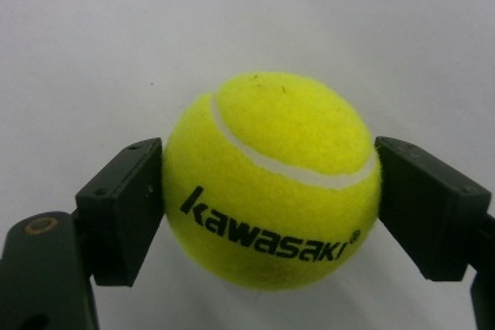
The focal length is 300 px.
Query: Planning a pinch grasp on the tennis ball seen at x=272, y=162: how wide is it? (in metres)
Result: 0.058 metres
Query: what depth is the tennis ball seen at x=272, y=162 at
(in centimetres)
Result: 6.8 centimetres
